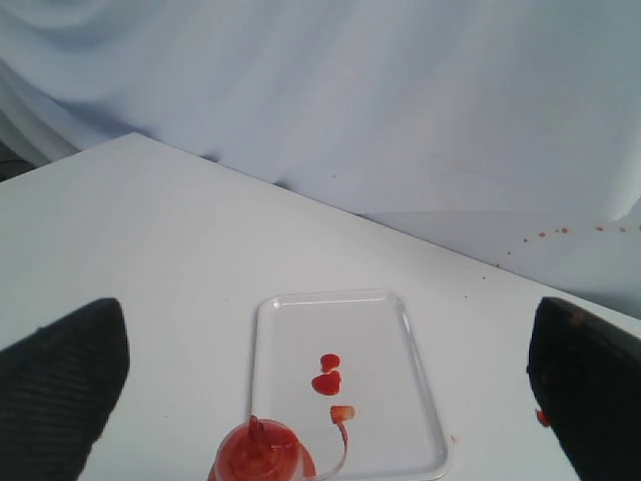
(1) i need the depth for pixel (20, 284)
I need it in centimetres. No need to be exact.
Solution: Somewhere near 71 centimetres.
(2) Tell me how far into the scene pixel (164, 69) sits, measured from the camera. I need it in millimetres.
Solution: I'd say 962 millimetres.
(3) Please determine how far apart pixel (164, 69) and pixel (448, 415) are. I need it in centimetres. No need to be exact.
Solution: Approximately 79 centimetres.
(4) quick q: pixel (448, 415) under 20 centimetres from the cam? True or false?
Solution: False.
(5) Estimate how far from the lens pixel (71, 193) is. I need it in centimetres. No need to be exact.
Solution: Around 92 centimetres.
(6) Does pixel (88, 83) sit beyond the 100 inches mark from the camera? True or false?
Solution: False.
